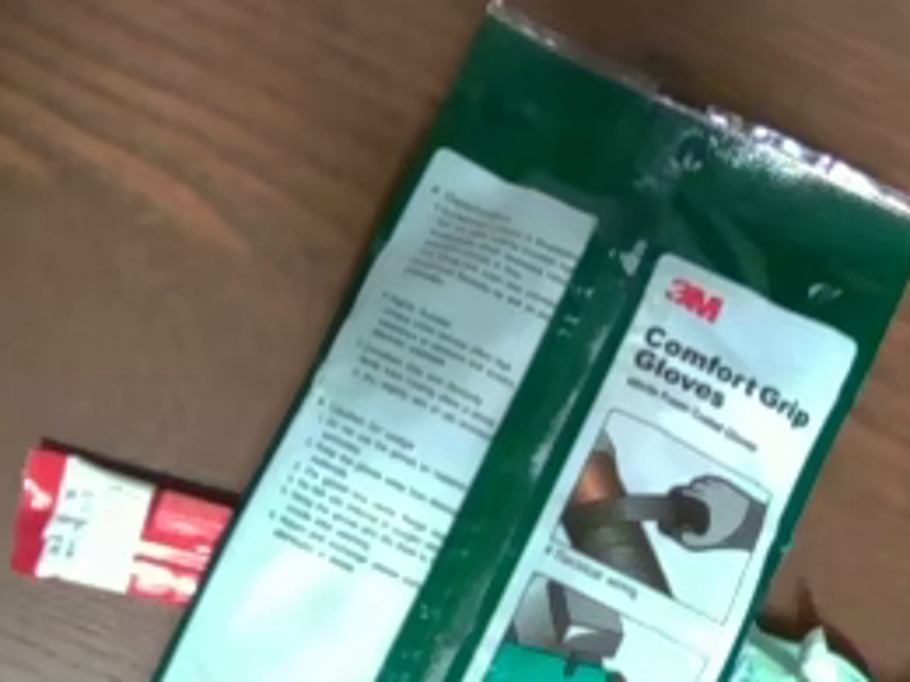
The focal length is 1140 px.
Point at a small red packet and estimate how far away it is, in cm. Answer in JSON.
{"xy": [124, 526], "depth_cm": 30.9}
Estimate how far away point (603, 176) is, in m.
0.316
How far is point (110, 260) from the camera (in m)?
0.320
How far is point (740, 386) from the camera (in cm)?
30.7
